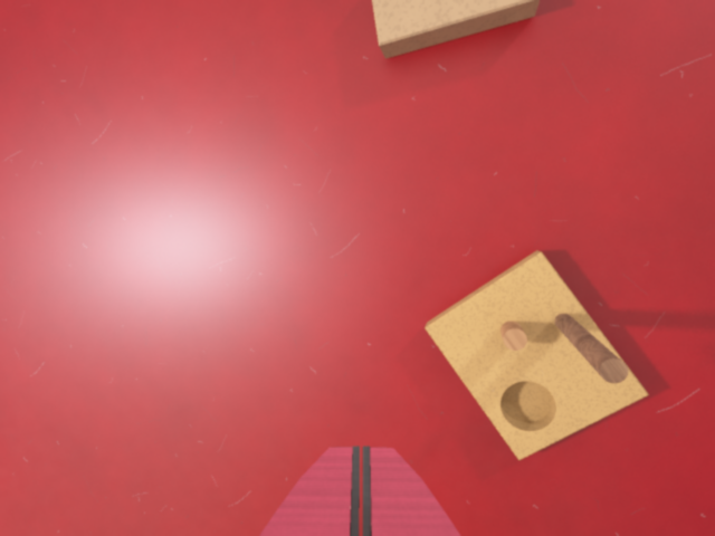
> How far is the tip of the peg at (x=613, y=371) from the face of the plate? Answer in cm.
6.3cm
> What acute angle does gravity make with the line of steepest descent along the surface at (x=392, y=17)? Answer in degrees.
90 deg
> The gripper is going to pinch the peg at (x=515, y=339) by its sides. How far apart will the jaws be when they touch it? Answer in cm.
0.9cm
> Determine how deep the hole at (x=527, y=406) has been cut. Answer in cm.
0.9cm
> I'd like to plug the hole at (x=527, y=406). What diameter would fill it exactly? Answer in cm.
2.3cm
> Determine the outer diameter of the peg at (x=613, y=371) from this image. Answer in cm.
0.7cm
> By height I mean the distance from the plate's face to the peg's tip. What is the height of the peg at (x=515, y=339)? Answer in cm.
1.5cm
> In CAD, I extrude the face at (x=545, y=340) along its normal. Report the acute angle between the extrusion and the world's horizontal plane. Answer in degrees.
90 deg
